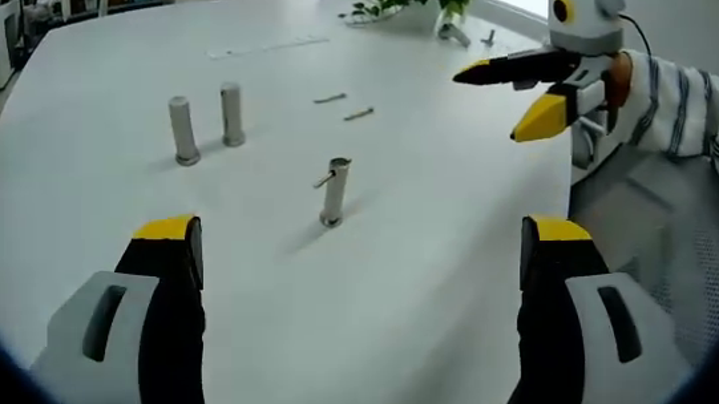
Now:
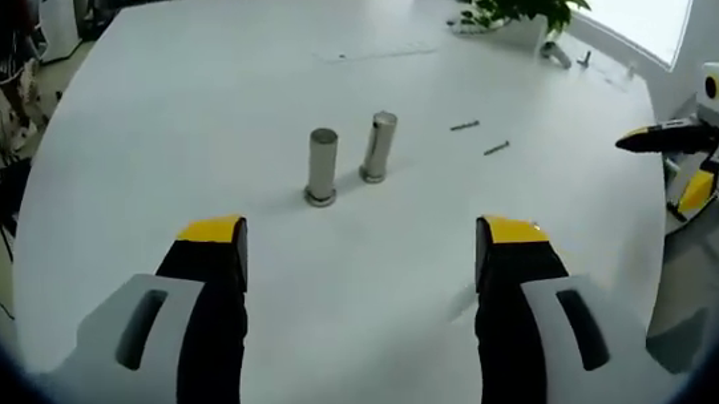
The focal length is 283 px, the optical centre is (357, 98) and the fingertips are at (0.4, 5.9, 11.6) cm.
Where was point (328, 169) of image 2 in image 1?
[186, 132]
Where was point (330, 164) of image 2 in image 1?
[186, 126]
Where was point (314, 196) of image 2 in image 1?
[181, 157]
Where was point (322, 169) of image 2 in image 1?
[181, 131]
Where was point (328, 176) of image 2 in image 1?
[188, 138]
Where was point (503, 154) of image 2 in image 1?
[365, 119]
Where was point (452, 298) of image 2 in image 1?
[303, 231]
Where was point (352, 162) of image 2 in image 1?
[219, 133]
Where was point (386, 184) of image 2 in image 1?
[245, 146]
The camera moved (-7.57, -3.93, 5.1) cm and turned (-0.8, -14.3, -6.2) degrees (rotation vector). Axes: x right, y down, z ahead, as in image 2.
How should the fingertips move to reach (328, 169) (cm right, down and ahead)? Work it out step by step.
Same point in image 1: (186, 132)
Lens distortion: too large to triangulate
Estimated depth ≈ 20.1 cm
Right of the camera ≈ -2.1 cm
Down from the camera ≈ 5.2 cm
From the fingertips = (right, down, depth) - fingertips = (-2.1, 5.2, 20.1) - (0.4, 5.9, 11.6) = (-2.5, -0.7, 8.5) cm
If I closed now, would that point be between the fingertips? no
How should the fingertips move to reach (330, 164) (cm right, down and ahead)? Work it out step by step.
Same point in image 1: (186, 126)
Lens distortion: too large to triangulate
Estimated depth ≈ 19.8 cm
Right of the camera = (x - centre x) * depth / focal length = (330 - 357) * 19.8 / 283 = -1.9 cm
Down from the camera = (y - centre y) * depth / focal length = (164 - 98) * 19.8 / 283 = 4.6 cm
From the fingertips = (right, down, depth) - fingertips = (-1.9, 4.6, 19.8) - (0.4, 5.9, 11.6) = (-2.3, -1.3, 8.2) cm
If I closed now, would that point be between the fingertips? no
